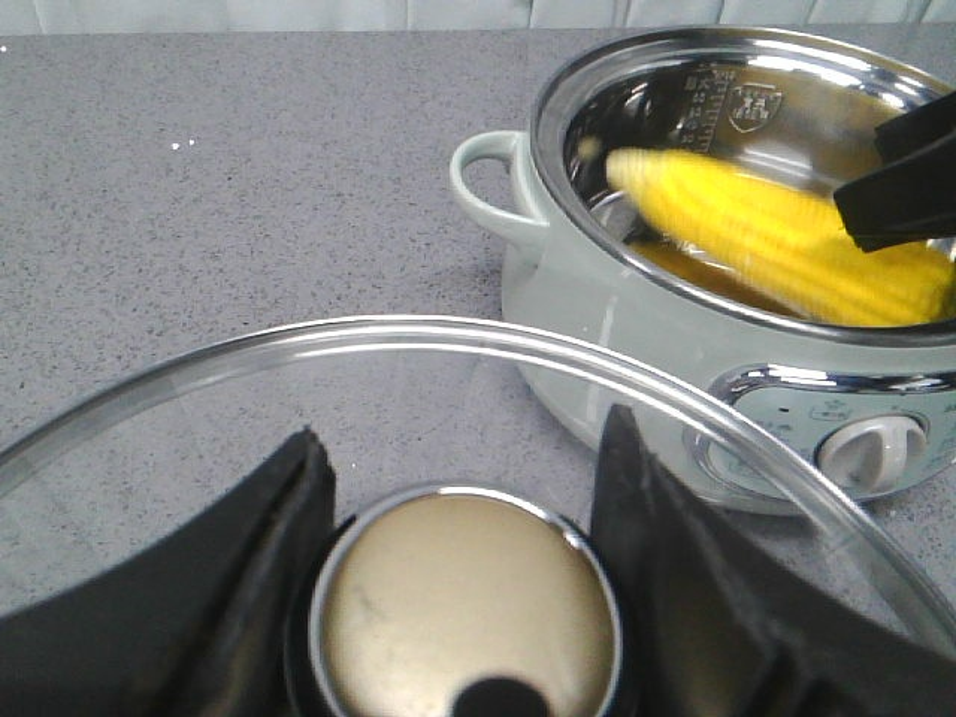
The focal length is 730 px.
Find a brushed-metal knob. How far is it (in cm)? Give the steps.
Position in the image: (468, 607)
Edges: (311, 601), (616, 601)
Size in the image = 616 - 311 = 305 px
Physical size ≈ 4.0 cm
Distance from the camera = focal length * physical size / size in the image = 730 * 4.0 / 305 = 9.6 cm
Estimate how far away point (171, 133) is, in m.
0.56
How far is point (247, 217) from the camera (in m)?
0.49
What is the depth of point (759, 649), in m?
0.07
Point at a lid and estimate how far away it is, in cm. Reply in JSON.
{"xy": [448, 448], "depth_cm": 37.0}
